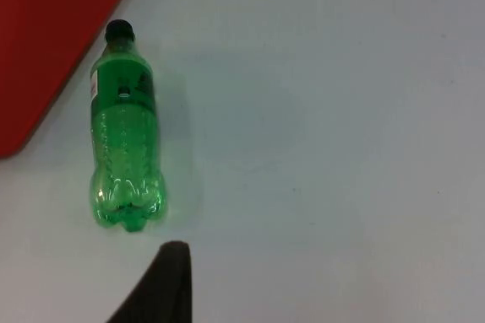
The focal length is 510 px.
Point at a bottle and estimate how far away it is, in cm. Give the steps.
Pixel: (127, 181)
Edges: (91, 126), (157, 126)
Apparent size = 157 - 91 = 66 px
True size ~ 5.7 cm
Distance = focal length * true size / apparent size = 510 * 5.7 / 66 = 44.0 cm
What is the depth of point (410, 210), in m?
0.443
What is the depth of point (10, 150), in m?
0.486
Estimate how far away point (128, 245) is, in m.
0.428
